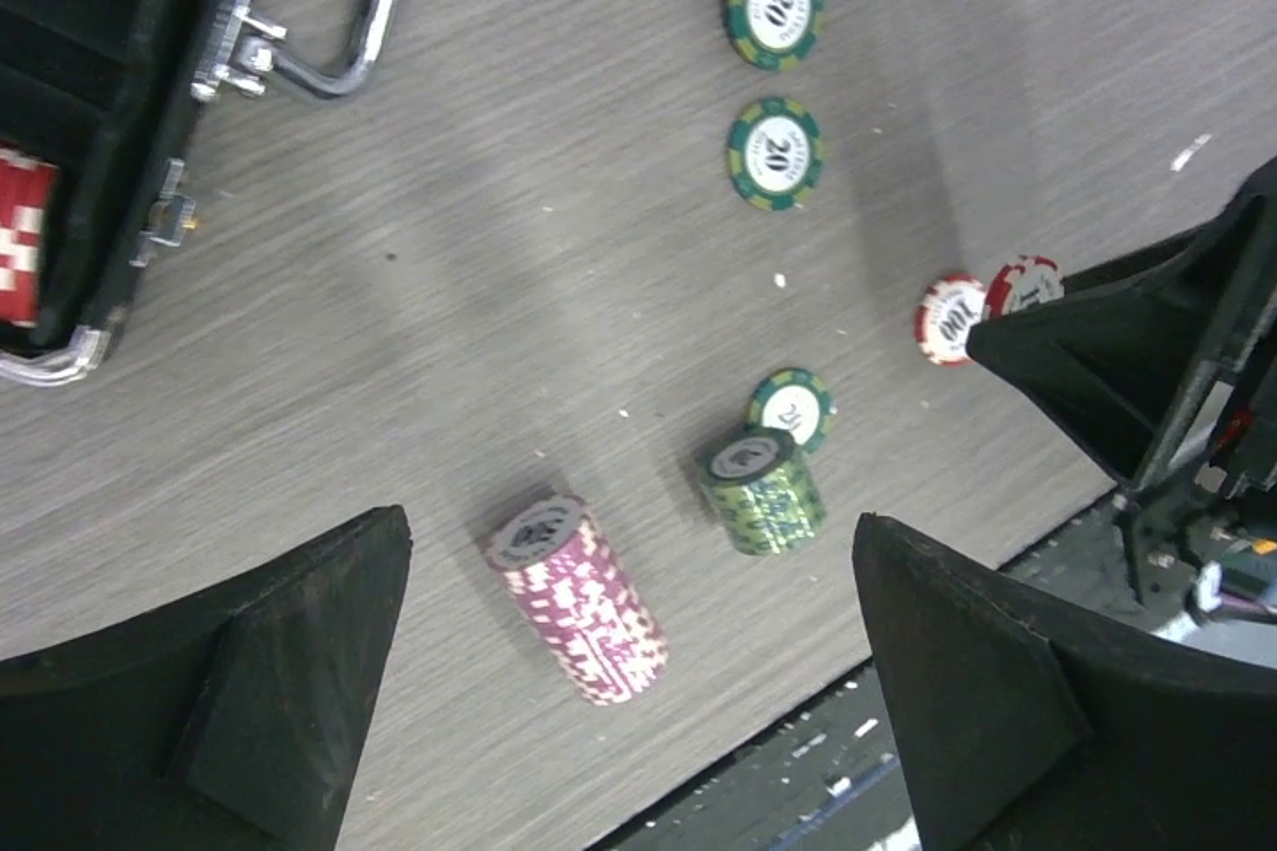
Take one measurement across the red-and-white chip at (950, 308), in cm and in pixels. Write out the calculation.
Physical size ≈ 3.9 cm
Edges: (934, 363), (960, 276)
Apparent size = √((960 − 934)² + (363 − 276)²) = 91 px
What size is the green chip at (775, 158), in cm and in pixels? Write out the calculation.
Physical size ≈ 3.9 cm
Edges: (775, 98), (775, 210)
Apparent size = 210 − 98 = 112 px
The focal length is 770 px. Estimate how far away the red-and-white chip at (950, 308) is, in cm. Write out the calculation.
Depth = focal length × physical size ÷ apparent size = 770 × 3.9 ÷ 91 = 33.0 cm
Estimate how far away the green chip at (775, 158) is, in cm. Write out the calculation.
Depth = focal length × physical size ÷ apparent size = 770 × 3.9 ÷ 112 = 26.8 cm
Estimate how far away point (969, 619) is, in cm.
9.6
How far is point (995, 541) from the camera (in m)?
0.386
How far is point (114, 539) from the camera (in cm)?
23.4
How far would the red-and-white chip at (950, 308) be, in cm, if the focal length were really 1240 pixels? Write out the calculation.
Depth = focal length × physical size ÷ apparent size = 1240 × 3.9 ÷ 91 = 53.1 cm
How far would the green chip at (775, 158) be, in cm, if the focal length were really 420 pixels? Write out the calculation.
Depth = focal length × physical size ÷ apparent size = 420 × 3.9 ÷ 112 = 14.6 cm
